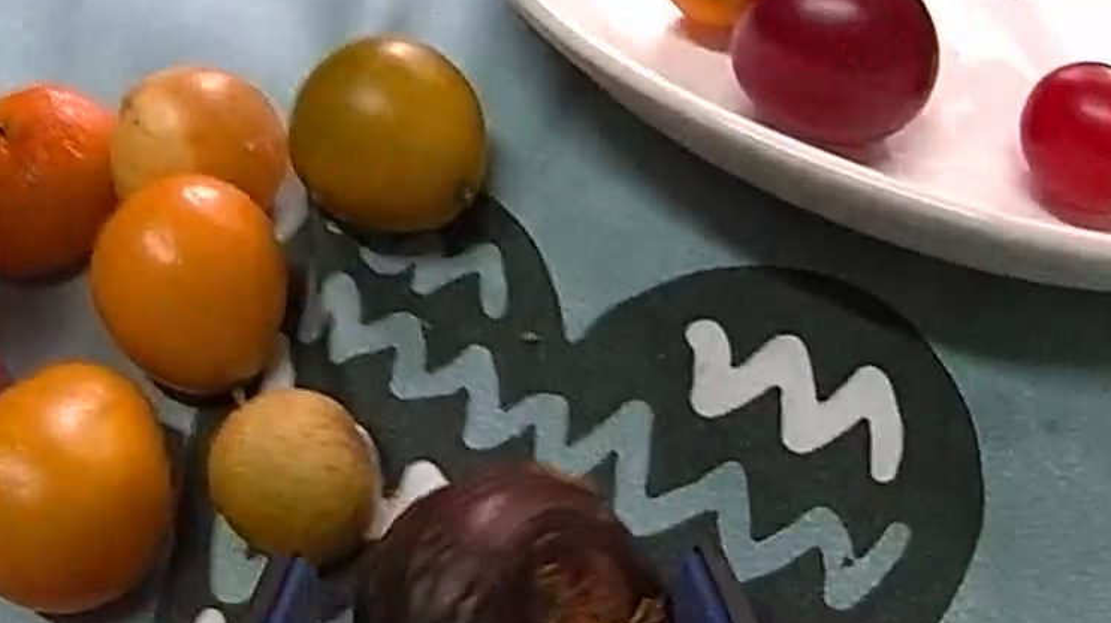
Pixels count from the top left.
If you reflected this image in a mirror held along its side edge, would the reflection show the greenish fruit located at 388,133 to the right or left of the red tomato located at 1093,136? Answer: right
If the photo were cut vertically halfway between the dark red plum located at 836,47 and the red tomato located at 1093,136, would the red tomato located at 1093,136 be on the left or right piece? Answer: right
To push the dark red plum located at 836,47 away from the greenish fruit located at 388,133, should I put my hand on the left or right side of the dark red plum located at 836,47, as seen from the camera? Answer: left
